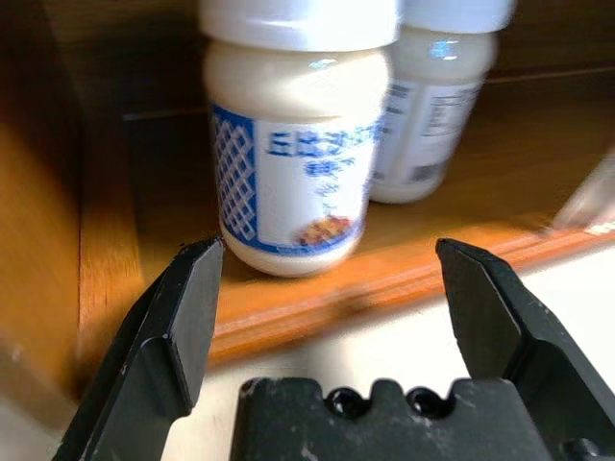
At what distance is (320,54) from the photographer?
0.309ft

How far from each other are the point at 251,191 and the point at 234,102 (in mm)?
28

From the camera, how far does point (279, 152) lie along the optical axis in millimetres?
108

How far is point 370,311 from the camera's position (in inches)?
5.37

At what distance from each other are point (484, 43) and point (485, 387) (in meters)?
0.136

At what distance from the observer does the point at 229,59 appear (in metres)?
0.099

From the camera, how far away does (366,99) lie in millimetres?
106

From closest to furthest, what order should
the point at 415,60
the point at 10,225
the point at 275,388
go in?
the point at 275,388, the point at 10,225, the point at 415,60

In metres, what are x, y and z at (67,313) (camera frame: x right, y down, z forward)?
(-0.077, 0.026, 0.119)

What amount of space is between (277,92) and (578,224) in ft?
0.525

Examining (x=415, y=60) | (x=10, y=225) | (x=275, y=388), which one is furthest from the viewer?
(x=415, y=60)

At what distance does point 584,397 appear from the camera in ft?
0.207

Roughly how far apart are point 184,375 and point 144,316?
0.046ft

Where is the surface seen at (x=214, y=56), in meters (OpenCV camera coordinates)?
(-0.026, -0.049, 0.103)

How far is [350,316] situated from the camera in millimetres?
134

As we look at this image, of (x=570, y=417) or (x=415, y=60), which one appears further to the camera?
(x=415, y=60)

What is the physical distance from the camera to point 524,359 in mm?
72

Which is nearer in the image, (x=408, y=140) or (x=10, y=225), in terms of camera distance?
(x=10, y=225)

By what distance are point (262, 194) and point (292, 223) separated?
1.4 cm

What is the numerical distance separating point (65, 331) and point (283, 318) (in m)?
0.068

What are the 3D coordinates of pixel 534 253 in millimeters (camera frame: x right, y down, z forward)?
(98, 9, 161)

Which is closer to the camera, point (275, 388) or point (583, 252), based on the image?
point (275, 388)

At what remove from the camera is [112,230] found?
15.7 cm
